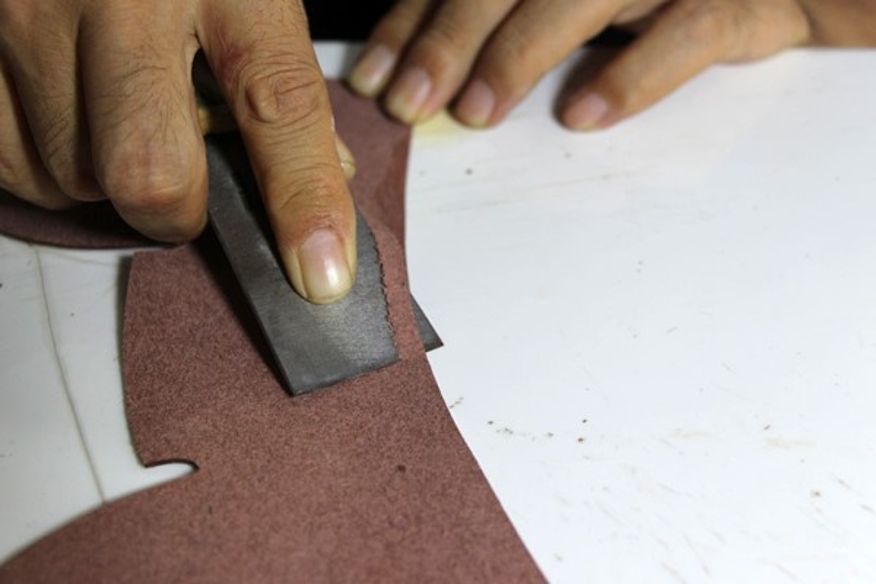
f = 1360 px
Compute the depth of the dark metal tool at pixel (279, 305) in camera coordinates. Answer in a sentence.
From where the picture was taken, the dark metal tool at pixel (279, 305) is about 24.1 centimeters away.
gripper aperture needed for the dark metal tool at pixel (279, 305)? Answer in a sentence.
A grasp on the dark metal tool at pixel (279, 305) requires a jaw opening of about 2.5 centimeters.
